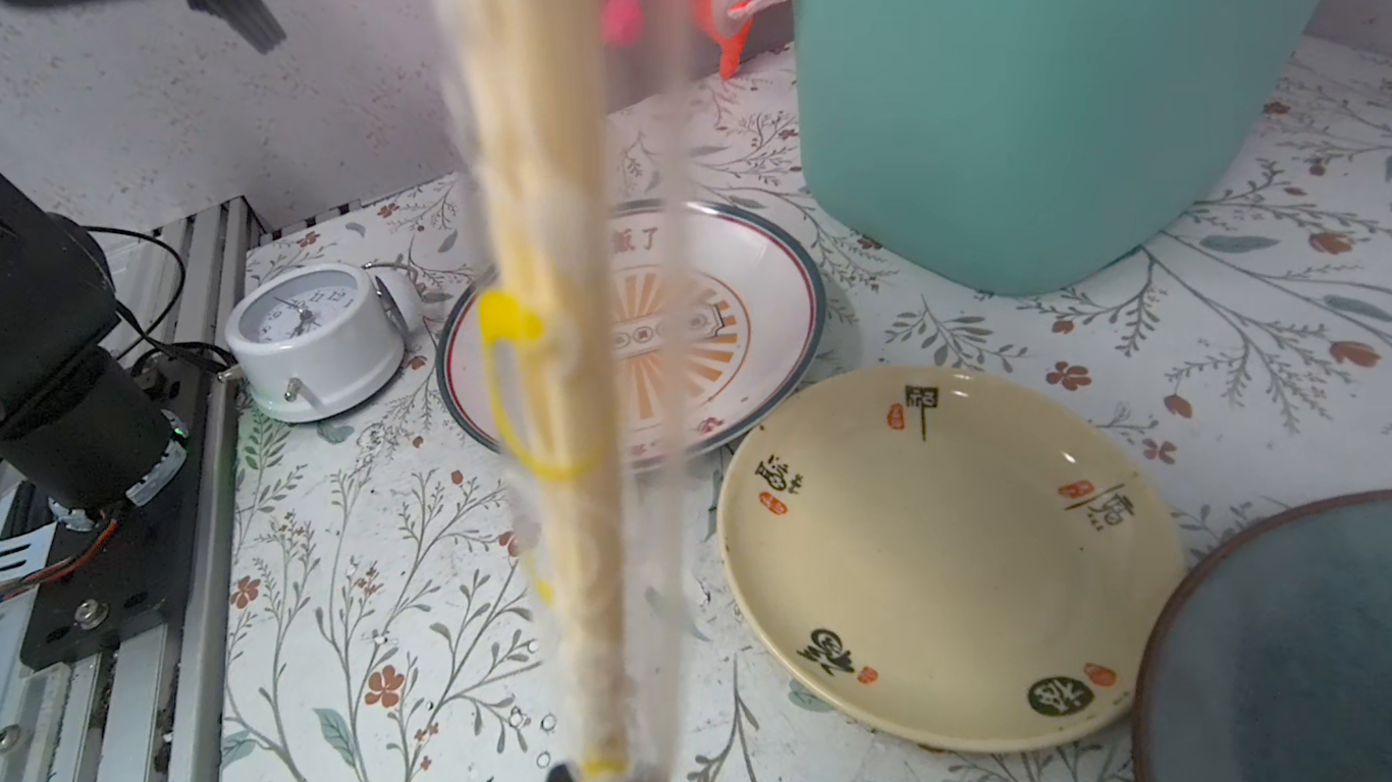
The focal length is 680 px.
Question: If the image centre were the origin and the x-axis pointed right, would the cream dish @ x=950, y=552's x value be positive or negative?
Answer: positive

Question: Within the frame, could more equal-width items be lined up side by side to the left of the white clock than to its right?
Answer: no

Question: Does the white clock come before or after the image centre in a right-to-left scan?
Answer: after

